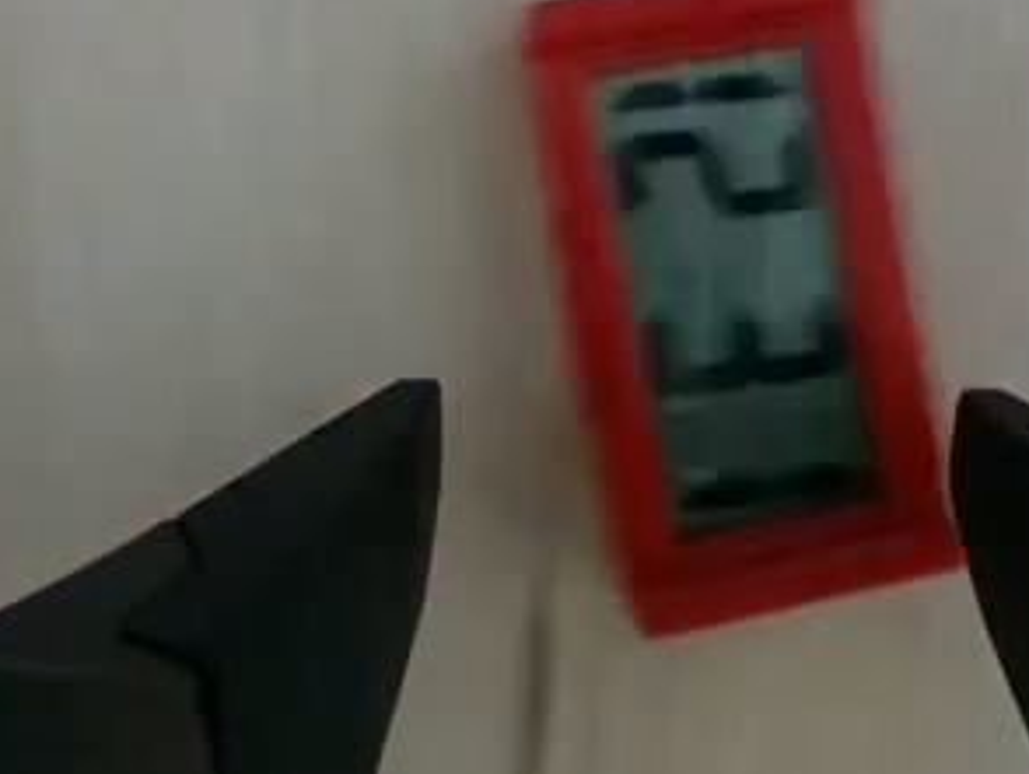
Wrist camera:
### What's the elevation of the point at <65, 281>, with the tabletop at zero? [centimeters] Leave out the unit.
0.0

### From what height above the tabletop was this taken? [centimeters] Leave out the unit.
12.2

